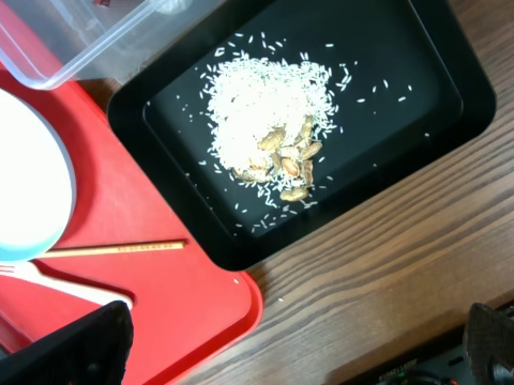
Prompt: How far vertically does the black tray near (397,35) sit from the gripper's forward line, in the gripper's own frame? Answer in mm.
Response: up by 70 mm

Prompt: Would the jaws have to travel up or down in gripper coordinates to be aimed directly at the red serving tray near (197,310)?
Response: down

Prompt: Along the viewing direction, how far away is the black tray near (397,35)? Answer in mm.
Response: approximately 284 mm

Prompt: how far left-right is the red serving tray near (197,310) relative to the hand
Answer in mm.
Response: left by 111 mm

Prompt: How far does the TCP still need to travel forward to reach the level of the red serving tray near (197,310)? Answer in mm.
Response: approximately 218 mm

